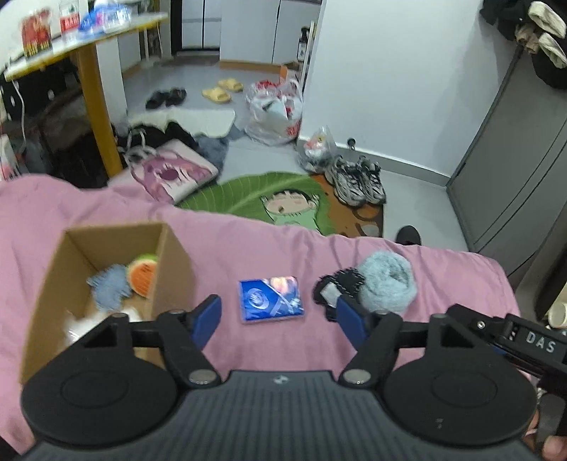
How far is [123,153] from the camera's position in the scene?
0.971m

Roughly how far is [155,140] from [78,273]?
971 mm

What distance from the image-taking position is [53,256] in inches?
8.54

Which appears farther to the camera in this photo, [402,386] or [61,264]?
[61,264]

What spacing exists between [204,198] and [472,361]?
3.361ft

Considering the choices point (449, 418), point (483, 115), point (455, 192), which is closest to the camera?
point (449, 418)

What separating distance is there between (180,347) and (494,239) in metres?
1.285

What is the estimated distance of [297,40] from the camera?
1729mm

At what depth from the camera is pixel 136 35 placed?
5.572 ft

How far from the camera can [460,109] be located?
939 mm

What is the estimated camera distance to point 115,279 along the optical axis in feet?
0.911

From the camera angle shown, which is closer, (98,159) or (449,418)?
(449,418)

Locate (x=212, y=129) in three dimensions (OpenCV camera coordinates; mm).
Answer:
(-358, -575, 1306)

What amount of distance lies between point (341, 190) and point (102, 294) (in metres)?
0.971

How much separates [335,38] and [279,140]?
1.907 ft

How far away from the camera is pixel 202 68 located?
6.420 ft

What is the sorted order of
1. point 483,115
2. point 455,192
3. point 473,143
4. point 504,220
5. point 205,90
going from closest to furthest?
point 504,220, point 483,115, point 473,143, point 455,192, point 205,90

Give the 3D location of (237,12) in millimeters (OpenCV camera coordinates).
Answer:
(-340, -1836, 1559)

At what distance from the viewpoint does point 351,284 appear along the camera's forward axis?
29.5 centimetres

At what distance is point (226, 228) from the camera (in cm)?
37.3

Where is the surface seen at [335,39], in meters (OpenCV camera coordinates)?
(0.228, -0.801, 0.830)

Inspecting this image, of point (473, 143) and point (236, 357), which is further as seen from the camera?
point (473, 143)

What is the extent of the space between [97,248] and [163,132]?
104.9cm
